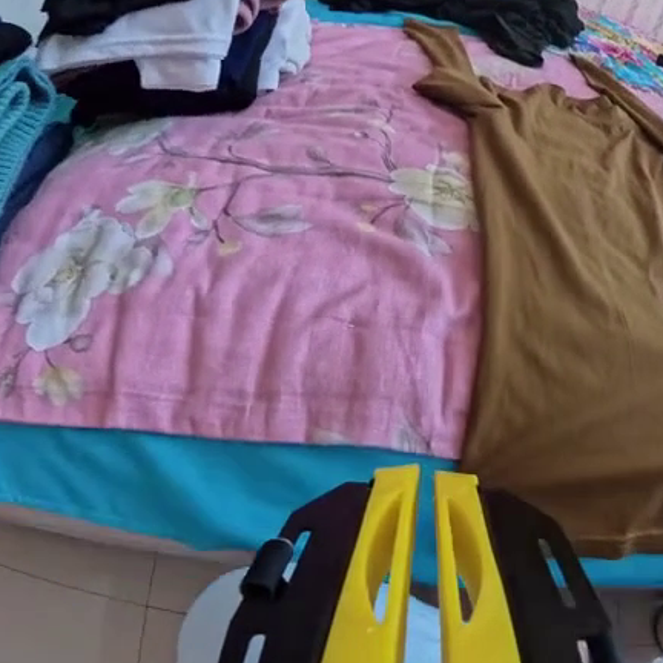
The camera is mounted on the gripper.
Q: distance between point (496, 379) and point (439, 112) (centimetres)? approx 35.0 cm
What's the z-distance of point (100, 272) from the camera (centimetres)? I'd estimate 30.7 cm.
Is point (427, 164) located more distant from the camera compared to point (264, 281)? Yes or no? yes
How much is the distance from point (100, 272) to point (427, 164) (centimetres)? Somewhere around 27.2 cm.
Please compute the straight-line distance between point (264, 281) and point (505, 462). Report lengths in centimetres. Around 18.9 cm, point to point.
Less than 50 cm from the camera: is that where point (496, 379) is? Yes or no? yes
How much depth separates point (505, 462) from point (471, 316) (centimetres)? Something like 4.4 cm.
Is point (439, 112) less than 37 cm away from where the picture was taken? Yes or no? no
